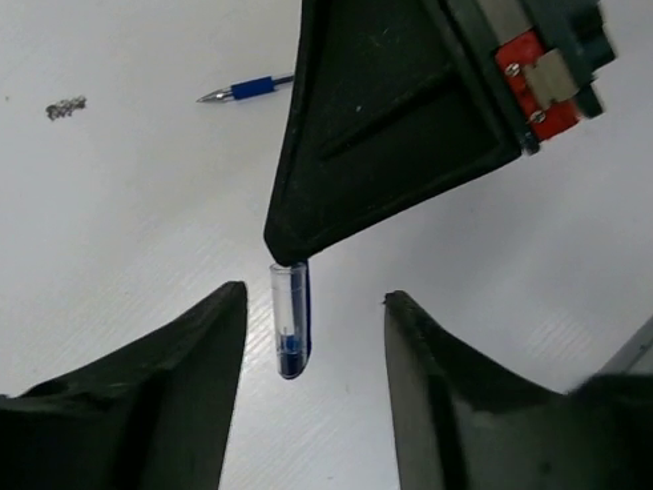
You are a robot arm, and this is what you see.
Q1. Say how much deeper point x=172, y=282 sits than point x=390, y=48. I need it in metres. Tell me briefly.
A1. Estimated 0.227 m.

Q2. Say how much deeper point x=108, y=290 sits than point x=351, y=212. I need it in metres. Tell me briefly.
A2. Estimated 0.209 m.

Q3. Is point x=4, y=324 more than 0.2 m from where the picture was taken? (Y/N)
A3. Y.

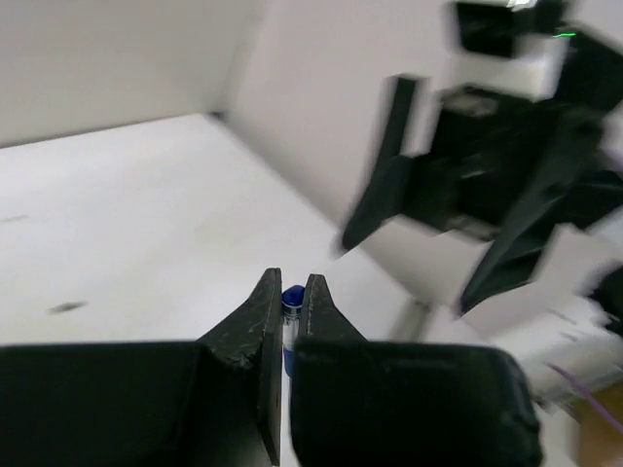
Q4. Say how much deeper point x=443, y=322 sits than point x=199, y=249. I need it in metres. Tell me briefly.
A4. Estimated 0.172 m.

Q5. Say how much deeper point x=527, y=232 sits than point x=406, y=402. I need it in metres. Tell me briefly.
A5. Estimated 0.189 m.

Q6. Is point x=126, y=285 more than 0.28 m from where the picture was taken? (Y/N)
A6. Y.

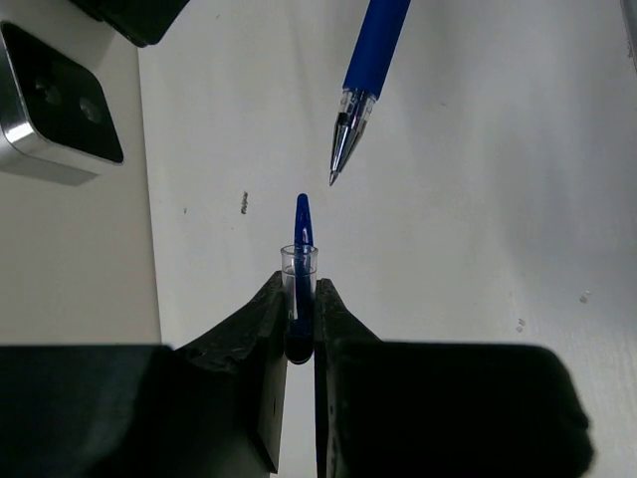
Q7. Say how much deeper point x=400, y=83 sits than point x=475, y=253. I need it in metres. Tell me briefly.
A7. Estimated 0.041 m.

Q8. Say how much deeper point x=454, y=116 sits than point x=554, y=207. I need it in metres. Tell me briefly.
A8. Estimated 0.046 m.

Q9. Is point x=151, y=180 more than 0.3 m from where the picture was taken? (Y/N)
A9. Y.

